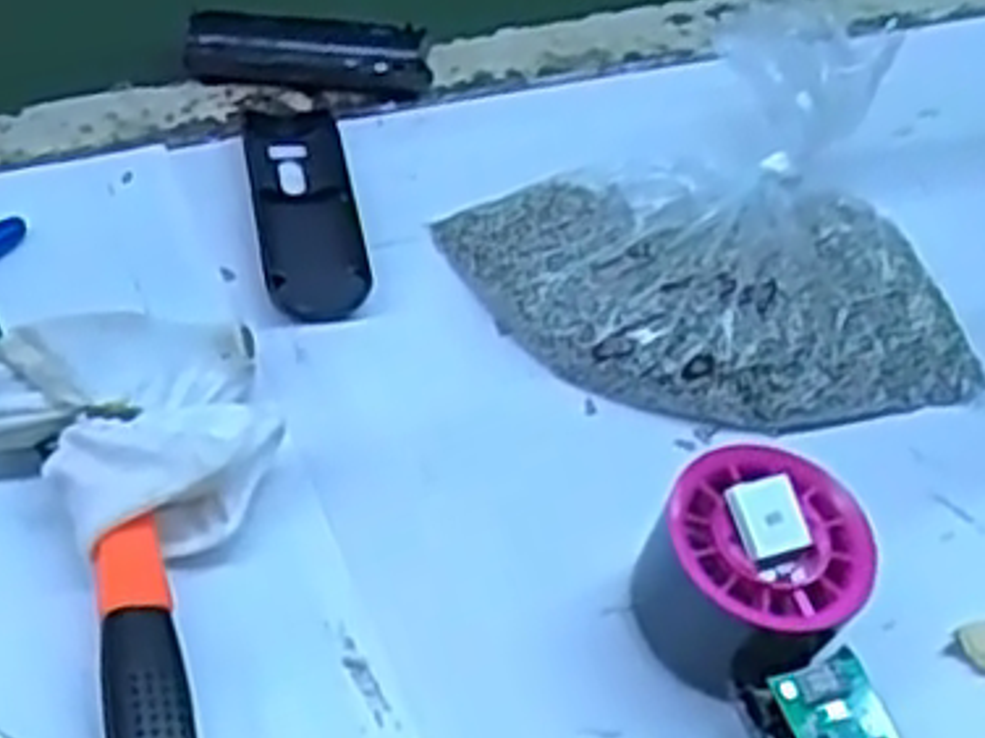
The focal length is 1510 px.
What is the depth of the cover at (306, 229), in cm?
56.9
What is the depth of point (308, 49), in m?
0.628
